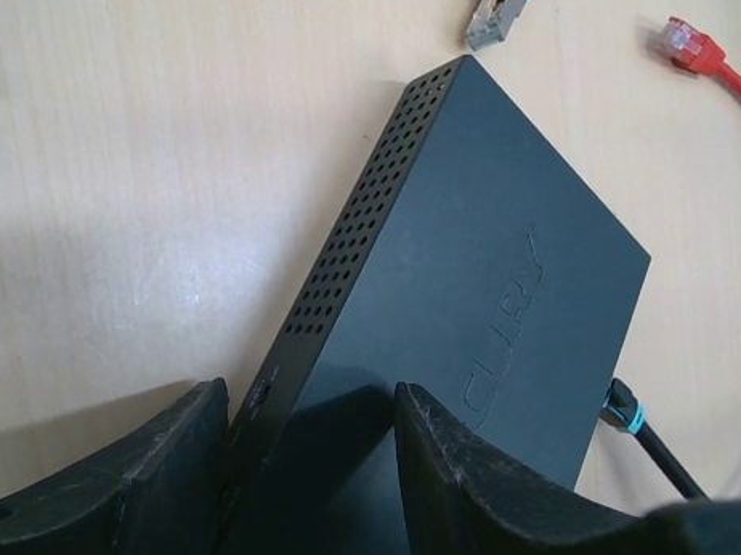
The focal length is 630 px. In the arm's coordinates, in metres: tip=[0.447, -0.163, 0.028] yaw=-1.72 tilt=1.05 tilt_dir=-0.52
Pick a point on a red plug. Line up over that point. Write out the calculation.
Red plug: at (692, 52)
Spot straight below the gripper: (310, 394)
Gap right in the picture ~ 0.181 m
Gap up in the picture ~ 0.132 m
Picture right, in the arm's axes = (cos(yaw), sin(yaw)) = (cos(-1.72), sin(-1.72)) = (-0.149, -0.989)
Picture up, in the arm's axes = (-sin(yaw), cos(yaw)) = (0.989, -0.149)
Move = gap right * picture right + gap up * picture up = 0.181 * (-0.149, -0.989) + 0.132 * (0.989, -0.149) = (0.104, -0.199) m
Goal = tip + move = (0.447, -0.163) + (0.104, -0.199) = (0.551, -0.362) m
Distance to move = sqrt(0.104**2 + (-0.199)**2) = 0.225 m
Lined up before moving (within 0.02 m)? 0.225 >= 0.02, so no
